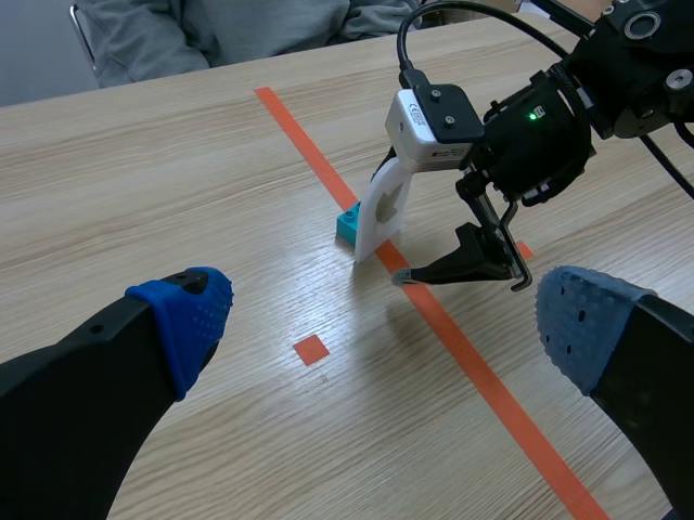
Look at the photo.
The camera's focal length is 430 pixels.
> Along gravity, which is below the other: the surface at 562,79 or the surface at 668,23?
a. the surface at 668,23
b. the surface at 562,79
b
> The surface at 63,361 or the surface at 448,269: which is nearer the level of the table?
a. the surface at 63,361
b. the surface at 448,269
b
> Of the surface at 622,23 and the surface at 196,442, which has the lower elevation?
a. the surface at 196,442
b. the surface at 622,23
a
